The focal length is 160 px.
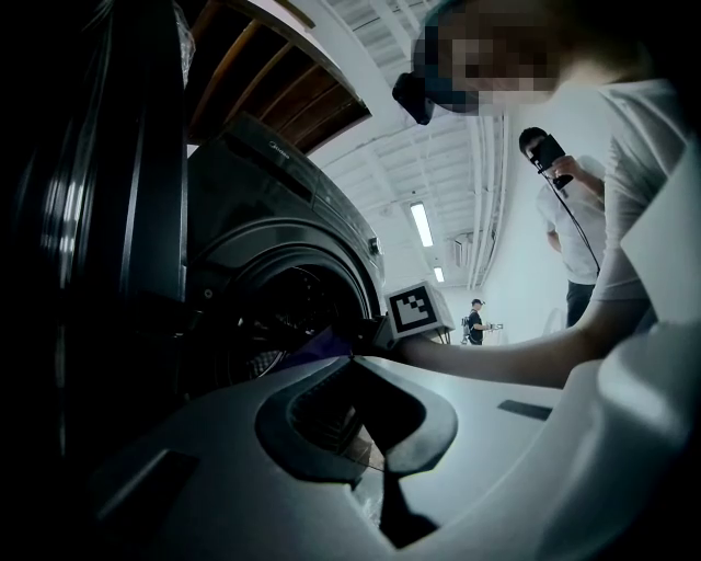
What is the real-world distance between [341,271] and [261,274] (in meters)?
0.19

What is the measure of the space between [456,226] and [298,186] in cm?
349.3

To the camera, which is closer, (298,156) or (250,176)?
(250,176)

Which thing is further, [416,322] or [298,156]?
[298,156]

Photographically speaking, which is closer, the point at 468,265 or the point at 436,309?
the point at 436,309

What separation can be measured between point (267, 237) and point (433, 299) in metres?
0.24

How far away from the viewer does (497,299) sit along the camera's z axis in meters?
2.98

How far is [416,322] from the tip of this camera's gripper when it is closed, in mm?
117

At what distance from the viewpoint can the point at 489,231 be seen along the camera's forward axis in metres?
2.44

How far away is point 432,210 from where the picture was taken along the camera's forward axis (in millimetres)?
2535

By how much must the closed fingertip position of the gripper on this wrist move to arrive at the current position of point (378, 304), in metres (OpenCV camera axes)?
(0.080, 0.027, 0.368)

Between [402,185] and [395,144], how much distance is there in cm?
68.2

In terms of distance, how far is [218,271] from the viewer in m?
0.16

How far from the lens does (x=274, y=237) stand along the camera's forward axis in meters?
0.23

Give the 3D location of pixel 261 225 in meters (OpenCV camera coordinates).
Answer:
(-0.122, -0.073, 0.211)

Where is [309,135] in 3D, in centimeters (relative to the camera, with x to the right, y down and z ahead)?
(-45.4, -165.9, 156.3)

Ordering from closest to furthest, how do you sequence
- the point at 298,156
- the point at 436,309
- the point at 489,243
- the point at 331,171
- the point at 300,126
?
the point at 436,309, the point at 298,156, the point at 300,126, the point at 331,171, the point at 489,243

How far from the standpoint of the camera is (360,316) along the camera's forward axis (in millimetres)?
430

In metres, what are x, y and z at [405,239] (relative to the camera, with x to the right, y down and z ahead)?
(1.262, -0.825, 3.479)

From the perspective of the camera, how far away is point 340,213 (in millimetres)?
372

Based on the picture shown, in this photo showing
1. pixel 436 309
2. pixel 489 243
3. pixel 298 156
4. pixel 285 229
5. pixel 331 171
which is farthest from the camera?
pixel 489 243

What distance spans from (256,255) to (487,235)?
3674 mm

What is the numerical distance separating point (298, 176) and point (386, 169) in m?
2.23

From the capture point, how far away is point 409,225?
2.72 m

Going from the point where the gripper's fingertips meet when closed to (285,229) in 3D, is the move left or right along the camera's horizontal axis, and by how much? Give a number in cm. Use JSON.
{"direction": "left", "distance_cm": 10.7}

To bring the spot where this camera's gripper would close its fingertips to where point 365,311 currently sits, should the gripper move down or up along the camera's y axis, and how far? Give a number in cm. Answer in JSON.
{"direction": "down", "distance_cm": 4.1}

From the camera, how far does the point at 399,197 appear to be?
2362 millimetres
